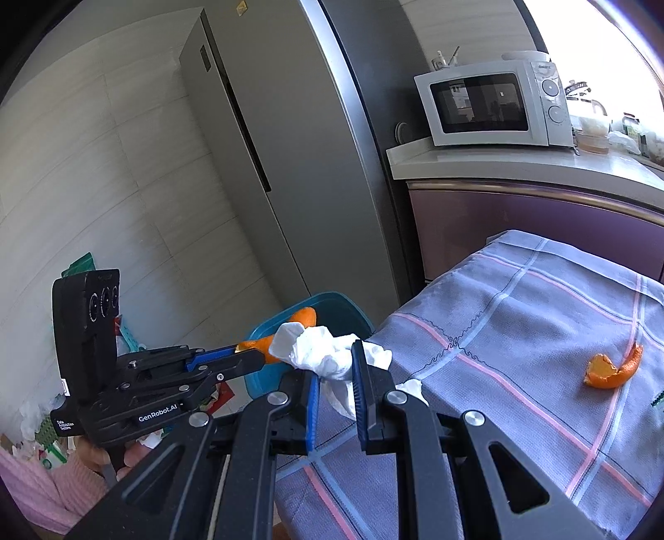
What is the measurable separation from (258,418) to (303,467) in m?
0.14

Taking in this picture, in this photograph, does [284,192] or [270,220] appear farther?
[270,220]

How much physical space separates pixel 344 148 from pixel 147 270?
1.12m

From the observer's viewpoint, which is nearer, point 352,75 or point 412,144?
point 352,75

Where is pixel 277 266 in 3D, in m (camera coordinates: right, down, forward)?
(-0.292, -0.111, 1.305)

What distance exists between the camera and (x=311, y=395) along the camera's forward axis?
0.273ft

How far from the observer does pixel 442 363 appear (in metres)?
0.20

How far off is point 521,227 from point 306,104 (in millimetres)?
622

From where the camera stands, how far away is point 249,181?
997 millimetres

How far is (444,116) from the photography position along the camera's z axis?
0.59m

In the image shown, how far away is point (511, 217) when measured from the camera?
463 mm

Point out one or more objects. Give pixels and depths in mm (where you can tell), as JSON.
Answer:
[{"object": "orange peel", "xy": [305, 317]}, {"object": "crumpled white tissue", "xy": [319, 349], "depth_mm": 120}, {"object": "blue bin", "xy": [344, 305], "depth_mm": 438}]

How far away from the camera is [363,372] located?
0.10 meters

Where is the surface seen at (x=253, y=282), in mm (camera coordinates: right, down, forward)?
(-482, -31, 1474)

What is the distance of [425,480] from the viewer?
4.5 cm

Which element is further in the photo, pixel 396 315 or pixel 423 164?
pixel 423 164

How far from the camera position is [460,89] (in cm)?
49.8

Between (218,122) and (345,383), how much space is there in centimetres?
121.4
